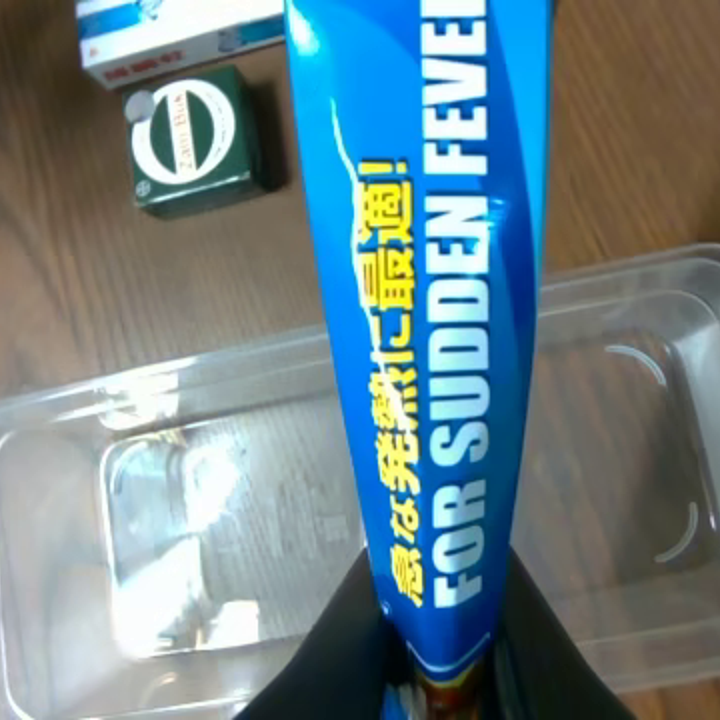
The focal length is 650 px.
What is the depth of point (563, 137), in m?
0.326
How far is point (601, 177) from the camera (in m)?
0.320
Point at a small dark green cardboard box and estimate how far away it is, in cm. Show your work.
Position in the image: (195, 141)
Edges: (177, 79), (205, 208)
Size in pixels = √((205 − 177)² + (208 − 79)²) = 132 px
Physical size ≈ 6.7 cm
Depth = focal length × physical size / size in pixels = 650 × 6.7 / 132 = 33.0 cm
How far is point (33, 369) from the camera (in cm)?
34.9
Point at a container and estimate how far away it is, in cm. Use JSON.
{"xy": [133, 523], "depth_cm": 33.0}
